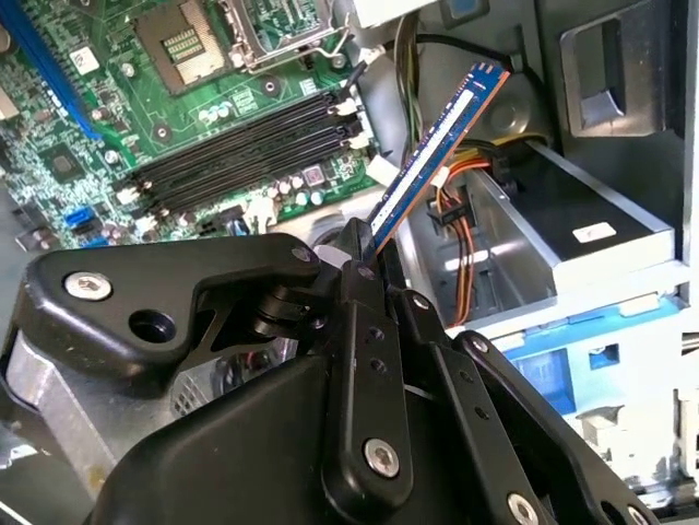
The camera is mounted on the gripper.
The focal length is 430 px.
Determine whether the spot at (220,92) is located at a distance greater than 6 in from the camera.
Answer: Yes.
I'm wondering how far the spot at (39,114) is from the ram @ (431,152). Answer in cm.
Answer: About 25.5 cm.
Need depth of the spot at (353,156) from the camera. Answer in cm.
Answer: About 27.6 cm.
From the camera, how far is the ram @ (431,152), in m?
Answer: About 0.135 m.
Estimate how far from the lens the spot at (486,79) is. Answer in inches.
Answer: About 4.9 in.
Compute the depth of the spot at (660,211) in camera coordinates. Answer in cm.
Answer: About 15.4 cm.
